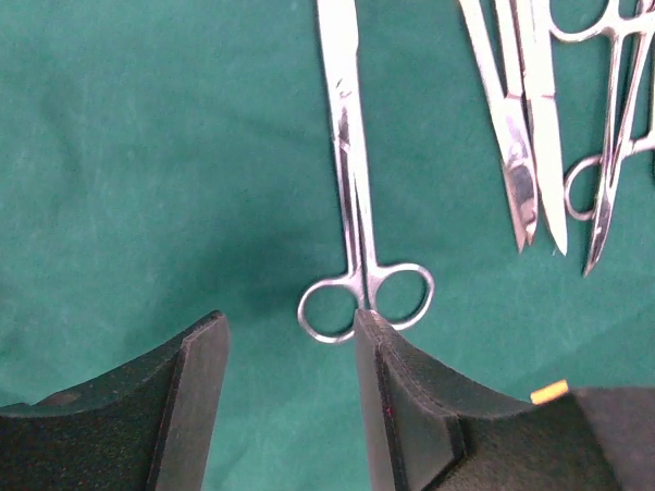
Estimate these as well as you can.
[request] If I flick the scissors-like instrument @ (506, 106) sideways toward whichever left-or-right border of the image is closest, does it go left or right?
[reply] Right.
[request] If objects were handed over in order from the top of the image to the bottom, which of the scissors-like instrument @ (506, 106) or the scissors @ (363, 278) would be handed over first?
[reply] The scissors-like instrument.
[request] If the picture were mirrored horizontally, on which side of the scissors-like instrument @ (506, 106) would the scissors @ (363, 278) show up, right or left?
[reply] Right.
